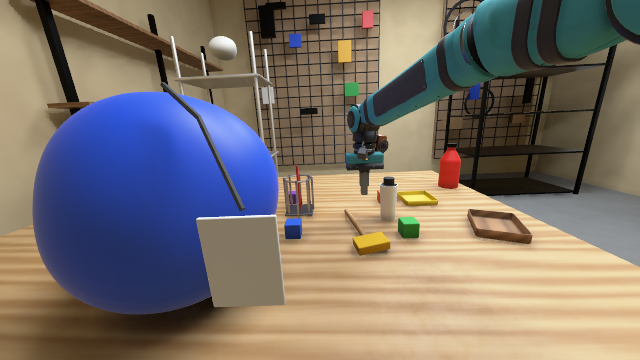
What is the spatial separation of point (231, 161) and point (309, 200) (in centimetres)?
60.5

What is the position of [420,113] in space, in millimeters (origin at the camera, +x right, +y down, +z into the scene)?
(1753, -1160, 3916)

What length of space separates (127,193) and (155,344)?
10.91 inches

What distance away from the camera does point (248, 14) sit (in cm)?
350.0

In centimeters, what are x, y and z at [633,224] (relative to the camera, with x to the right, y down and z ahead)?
(297.8, 42.3, 213.3)

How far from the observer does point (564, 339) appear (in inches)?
14.20

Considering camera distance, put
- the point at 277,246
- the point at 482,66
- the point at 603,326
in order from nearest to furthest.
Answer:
the point at 277,246
the point at 482,66
the point at 603,326

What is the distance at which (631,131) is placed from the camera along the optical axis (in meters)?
2.82

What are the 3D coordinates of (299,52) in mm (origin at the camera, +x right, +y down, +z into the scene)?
(-331, -2059, 3627)

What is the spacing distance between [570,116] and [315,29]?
420.4 centimetres

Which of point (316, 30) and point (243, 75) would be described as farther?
point (316, 30)

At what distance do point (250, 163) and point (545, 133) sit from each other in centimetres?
543.4

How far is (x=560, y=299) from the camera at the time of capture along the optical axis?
17.18 inches

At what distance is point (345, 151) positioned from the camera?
12.953ft

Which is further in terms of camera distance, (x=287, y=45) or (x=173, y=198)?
(x=287, y=45)

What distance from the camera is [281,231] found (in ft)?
2.51

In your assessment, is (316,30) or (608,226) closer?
(608,226)

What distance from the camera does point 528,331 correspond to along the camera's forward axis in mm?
377

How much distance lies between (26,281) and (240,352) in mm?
648

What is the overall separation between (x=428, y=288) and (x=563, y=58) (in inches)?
17.16

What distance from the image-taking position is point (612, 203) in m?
2.61

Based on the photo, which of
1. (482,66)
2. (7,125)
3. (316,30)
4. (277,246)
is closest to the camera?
(277,246)

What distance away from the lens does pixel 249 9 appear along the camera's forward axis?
341.8 cm
